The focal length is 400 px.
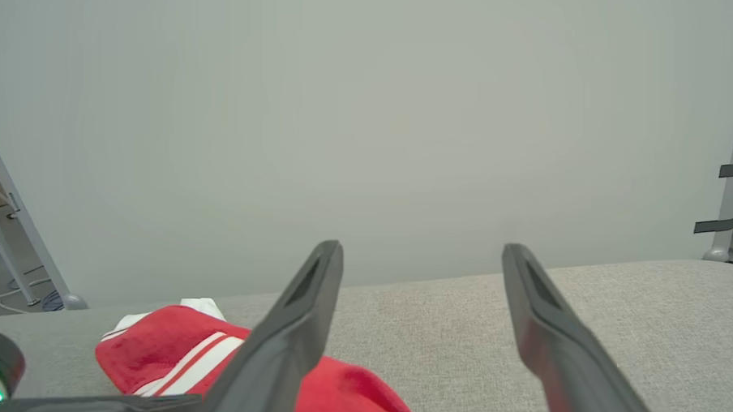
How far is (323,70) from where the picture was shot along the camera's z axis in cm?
58.0

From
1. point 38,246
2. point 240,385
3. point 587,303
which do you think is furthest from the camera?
point 38,246

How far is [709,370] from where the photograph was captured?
0.832 ft

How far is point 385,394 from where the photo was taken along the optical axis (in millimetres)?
214

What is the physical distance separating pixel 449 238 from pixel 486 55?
0.29 metres

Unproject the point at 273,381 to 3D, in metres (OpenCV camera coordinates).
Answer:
(-0.017, 0.032, 0.072)

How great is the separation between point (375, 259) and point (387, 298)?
0.26m

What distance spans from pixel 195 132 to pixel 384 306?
43.2cm

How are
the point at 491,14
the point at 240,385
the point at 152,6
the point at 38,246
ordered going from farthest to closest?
the point at 38,246
the point at 152,6
the point at 491,14
the point at 240,385

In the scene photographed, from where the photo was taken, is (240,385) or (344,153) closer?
(240,385)

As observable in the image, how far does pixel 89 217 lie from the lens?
74.4 cm

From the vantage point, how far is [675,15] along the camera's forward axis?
47.5cm

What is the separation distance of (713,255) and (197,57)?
87.2 centimetres

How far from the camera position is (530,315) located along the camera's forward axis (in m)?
0.08

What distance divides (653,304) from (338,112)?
46.3cm

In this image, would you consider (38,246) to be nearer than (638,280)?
No

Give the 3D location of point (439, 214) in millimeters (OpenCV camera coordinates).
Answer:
(119, 14, 640)

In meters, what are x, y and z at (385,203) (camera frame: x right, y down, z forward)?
(0.032, -0.004, 0.647)

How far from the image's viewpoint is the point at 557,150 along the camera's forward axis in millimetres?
572

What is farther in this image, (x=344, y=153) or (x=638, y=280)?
(x=344, y=153)

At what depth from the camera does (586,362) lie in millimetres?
68

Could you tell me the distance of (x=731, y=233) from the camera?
580 mm

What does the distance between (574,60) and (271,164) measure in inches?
18.55
